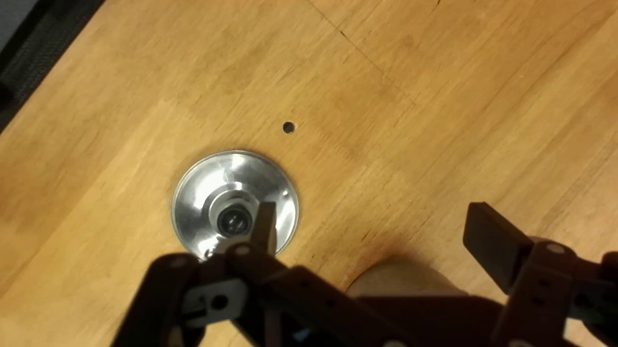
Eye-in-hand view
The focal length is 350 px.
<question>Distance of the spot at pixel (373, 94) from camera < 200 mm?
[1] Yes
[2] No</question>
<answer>[2]</answer>
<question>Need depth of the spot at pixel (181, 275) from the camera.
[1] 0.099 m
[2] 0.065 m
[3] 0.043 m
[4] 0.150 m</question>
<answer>[1]</answer>
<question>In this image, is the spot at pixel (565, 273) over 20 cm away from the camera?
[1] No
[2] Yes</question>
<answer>[1]</answer>
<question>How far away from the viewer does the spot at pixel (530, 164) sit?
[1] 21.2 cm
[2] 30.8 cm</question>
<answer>[2]</answer>
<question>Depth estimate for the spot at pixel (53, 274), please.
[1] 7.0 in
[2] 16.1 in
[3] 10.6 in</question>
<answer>[3]</answer>
